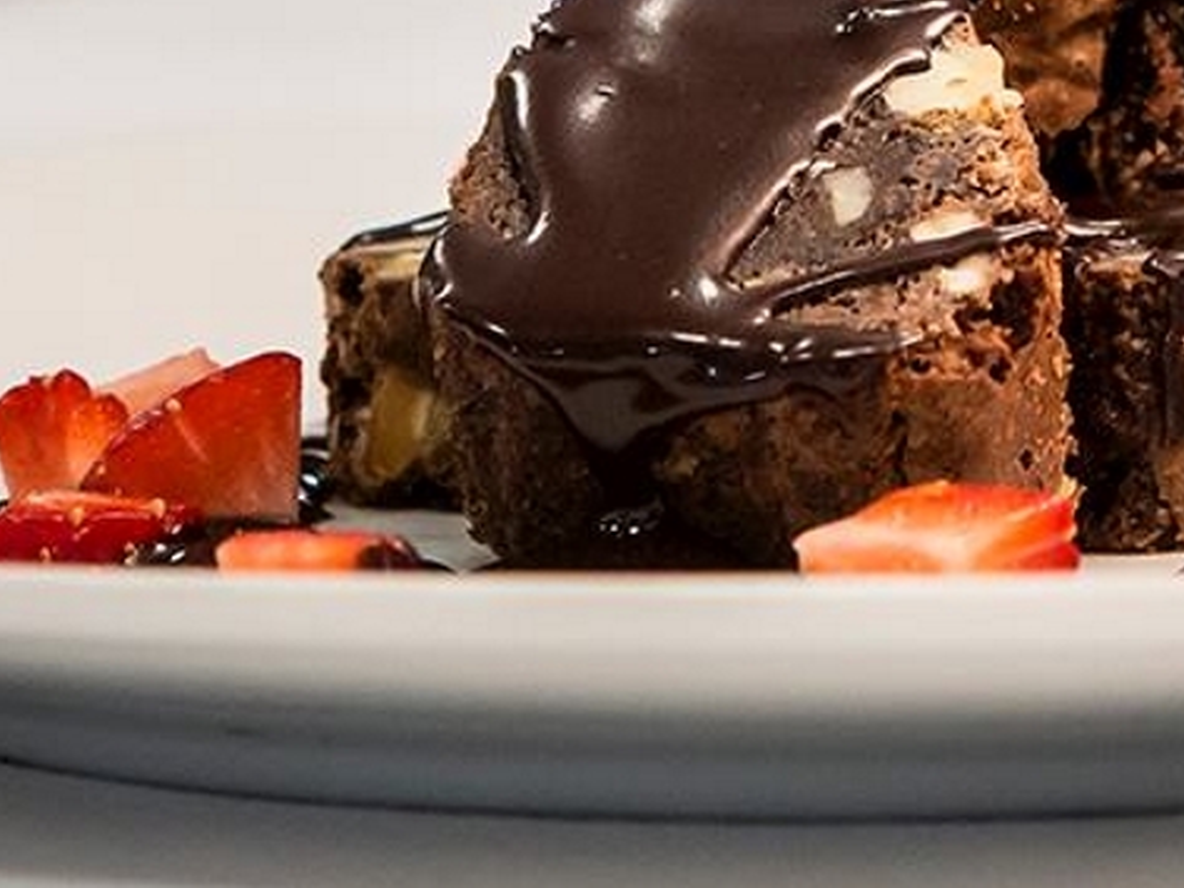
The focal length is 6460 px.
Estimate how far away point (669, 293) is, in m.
0.61
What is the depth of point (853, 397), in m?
0.60
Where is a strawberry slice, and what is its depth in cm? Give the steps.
Location: (945, 532)
Edges: (791, 542), (1078, 525)
Size in the image = √((1078 - 791)² + (542 - 525)²) = 288 px
True size ≈ 2.6 cm
Depth = focal length · true size / size in the image = 6460 · 2.6 / 288 = 58.3 cm
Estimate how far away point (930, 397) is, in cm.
60.8
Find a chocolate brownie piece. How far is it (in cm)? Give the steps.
Location: (803, 432)
Edges: (472, 527), (1058, 215)
Size in the image = √((1058 - 472)² + (527 - 215)²) = 664 px
True size ≈ 6.3 cm
Depth = focal length · true size / size in the image = 6460 · 6.3 / 664 = 61.3 cm
